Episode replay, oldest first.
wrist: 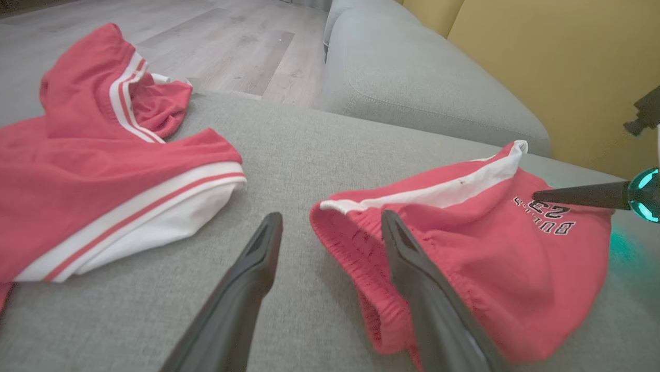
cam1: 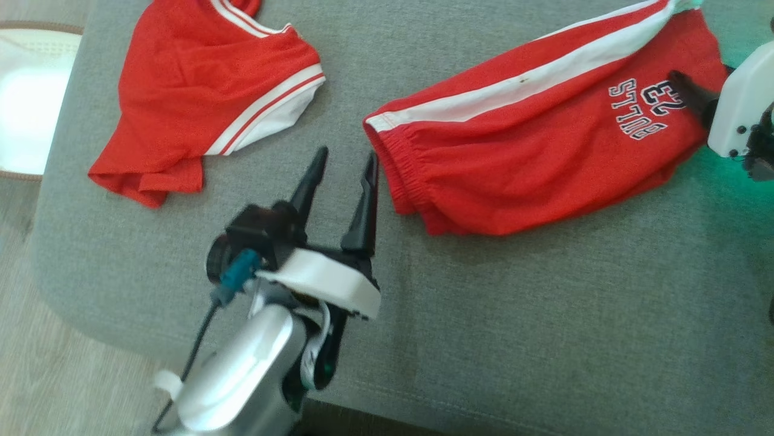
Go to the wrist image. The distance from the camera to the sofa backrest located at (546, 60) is 74 centimeters.
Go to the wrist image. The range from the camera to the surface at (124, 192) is 15 centimeters.
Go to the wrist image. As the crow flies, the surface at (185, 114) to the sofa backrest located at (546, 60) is 97 centimeters.
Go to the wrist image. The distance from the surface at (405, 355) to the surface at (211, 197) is 16 centimeters.
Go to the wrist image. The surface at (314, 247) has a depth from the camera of 18 centimeters.
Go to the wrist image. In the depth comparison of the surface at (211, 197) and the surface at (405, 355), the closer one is the surface at (405, 355).
